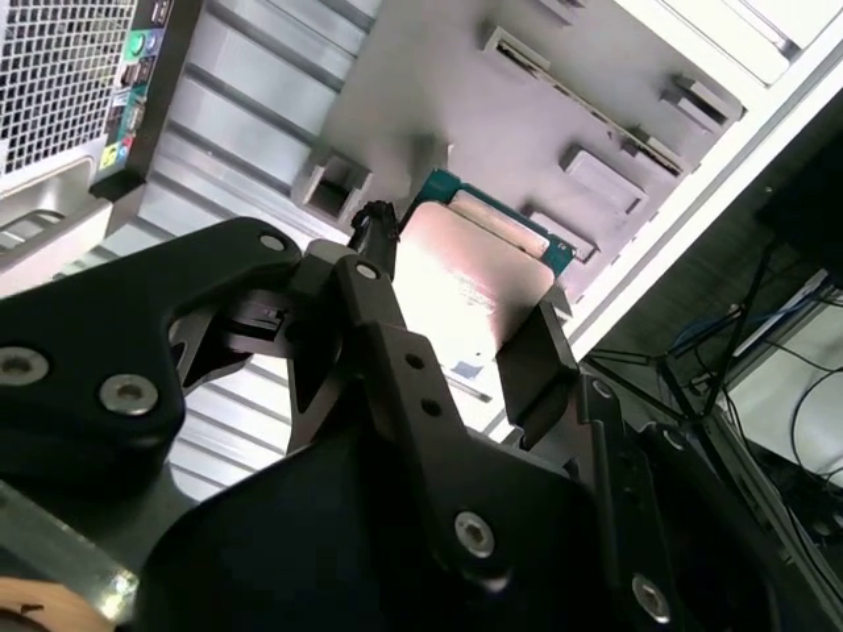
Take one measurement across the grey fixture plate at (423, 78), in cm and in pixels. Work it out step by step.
Actual size ≈ 21.7 cm
Edges: (368, 39), (672, 190)
Size in the image = √((672 - 368)² + (190 - 39)²) = 339 px
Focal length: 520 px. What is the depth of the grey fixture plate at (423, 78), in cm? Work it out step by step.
Depth = focal length × actual size / size in the image = 520 × 21.7 / 339 = 33.3 cm
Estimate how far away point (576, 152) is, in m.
0.325
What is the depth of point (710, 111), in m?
0.303
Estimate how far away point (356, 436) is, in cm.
8.1
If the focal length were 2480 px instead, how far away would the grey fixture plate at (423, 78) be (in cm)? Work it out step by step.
Depth = focal length × actual size / size in the image = 2480 × 21.7 / 339 = 158.7 cm
